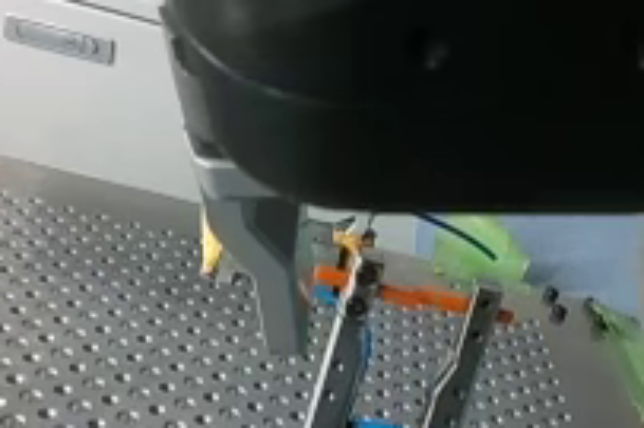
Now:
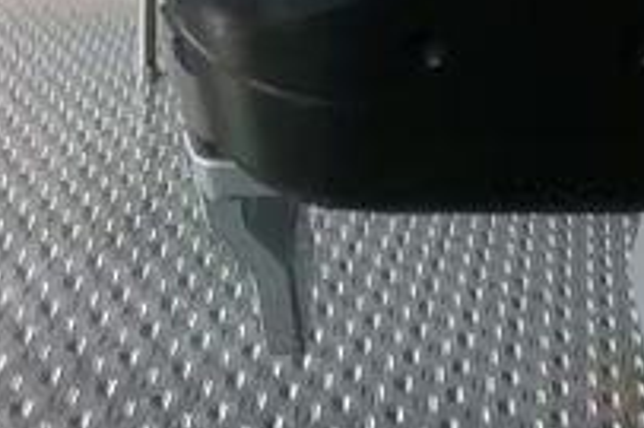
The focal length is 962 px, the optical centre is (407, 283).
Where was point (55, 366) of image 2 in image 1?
out of view
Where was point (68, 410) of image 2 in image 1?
out of view
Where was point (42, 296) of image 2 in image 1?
out of view
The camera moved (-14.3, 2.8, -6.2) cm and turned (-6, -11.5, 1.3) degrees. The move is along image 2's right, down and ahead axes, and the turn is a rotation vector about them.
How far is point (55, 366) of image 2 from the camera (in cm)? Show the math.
In image 1: out of view, so can't triangulate
Depth by eye ≈ 34.3 cm
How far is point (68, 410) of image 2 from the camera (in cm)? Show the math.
In image 1: out of view, so can't triangulate
Depth by eye ≈ 32.3 cm
